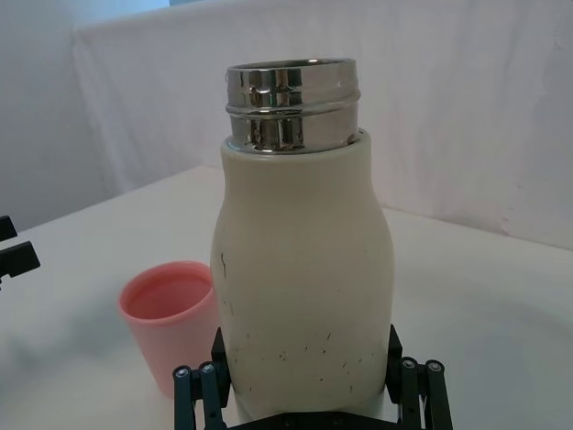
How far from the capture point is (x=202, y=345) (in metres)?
0.242

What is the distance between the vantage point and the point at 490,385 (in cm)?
25.5

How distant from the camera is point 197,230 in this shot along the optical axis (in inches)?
20.38

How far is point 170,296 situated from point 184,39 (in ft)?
1.677

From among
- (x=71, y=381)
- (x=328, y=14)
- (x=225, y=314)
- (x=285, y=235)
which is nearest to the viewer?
(x=285, y=235)

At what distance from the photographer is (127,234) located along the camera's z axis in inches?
20.75

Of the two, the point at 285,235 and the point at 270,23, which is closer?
the point at 285,235

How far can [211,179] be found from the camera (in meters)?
0.708

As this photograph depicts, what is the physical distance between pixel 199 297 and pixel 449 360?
0.202 m

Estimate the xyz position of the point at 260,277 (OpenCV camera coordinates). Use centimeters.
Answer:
(-0.8, 1.9, 11.2)

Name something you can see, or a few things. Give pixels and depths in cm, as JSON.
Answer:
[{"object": "thermos", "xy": [303, 270], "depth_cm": 10.9}]

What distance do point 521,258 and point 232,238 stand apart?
1.297 feet

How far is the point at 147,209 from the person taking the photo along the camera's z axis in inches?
23.80

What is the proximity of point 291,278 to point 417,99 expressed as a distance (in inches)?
15.33

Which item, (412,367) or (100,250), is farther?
(100,250)

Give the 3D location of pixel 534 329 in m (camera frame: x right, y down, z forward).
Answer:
(0.210, 0.097, 0.300)

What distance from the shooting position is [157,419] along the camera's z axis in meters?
0.251

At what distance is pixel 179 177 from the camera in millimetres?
737
